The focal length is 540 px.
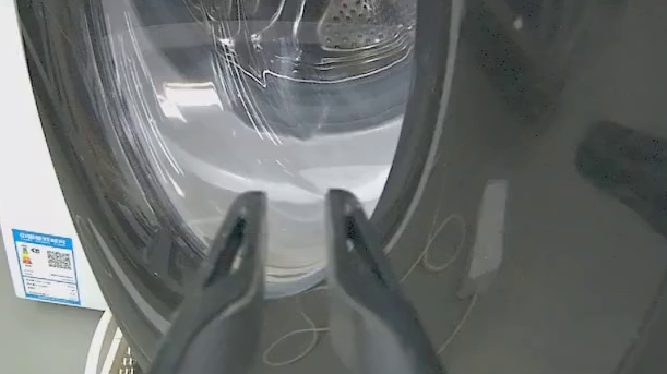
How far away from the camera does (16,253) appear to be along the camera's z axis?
591 mm

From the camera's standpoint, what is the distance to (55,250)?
1.924ft

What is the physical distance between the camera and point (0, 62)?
0.460 m

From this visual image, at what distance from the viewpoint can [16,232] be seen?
1.882 ft

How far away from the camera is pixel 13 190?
1.774 feet
